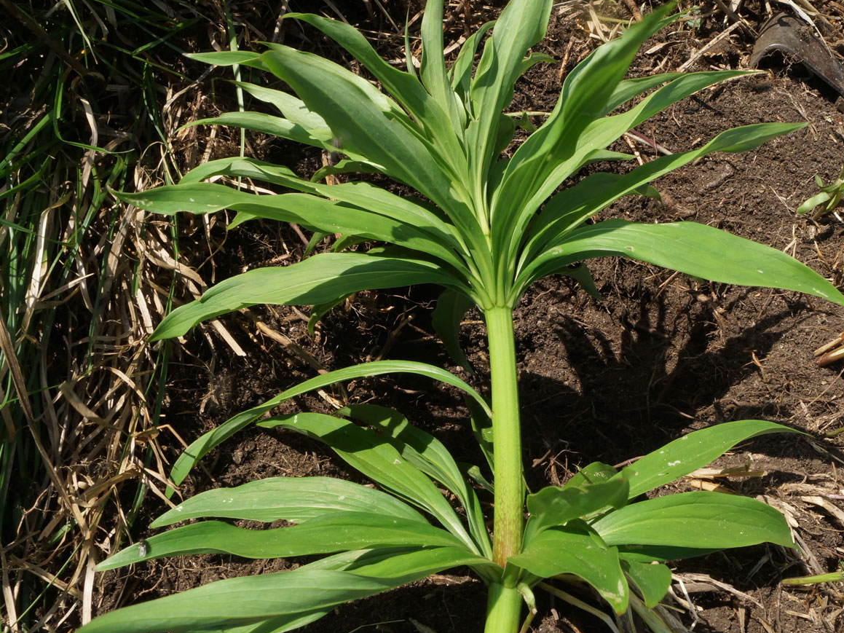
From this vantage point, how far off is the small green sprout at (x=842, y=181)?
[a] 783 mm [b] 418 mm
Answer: [b]
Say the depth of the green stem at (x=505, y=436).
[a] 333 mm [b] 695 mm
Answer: [a]
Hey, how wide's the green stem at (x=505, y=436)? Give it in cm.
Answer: 0.9 cm
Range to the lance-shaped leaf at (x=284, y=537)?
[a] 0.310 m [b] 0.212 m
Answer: [a]
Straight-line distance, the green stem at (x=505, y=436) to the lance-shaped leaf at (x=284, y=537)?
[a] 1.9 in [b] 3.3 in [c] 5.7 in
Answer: [b]
